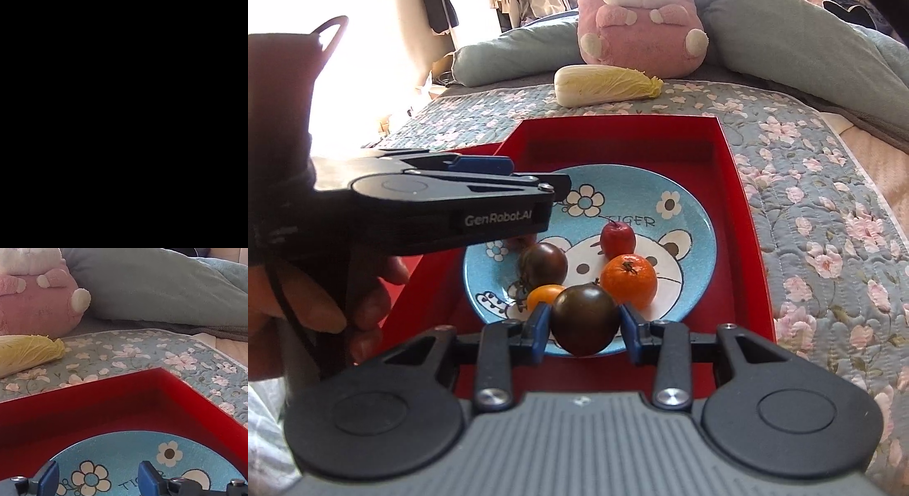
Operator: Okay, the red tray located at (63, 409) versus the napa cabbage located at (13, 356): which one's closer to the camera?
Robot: The red tray
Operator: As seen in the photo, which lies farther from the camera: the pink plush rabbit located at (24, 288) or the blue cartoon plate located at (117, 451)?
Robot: The pink plush rabbit
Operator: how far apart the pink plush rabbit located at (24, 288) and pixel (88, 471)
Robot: 0.507 m
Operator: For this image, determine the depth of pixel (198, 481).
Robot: 0.245 m
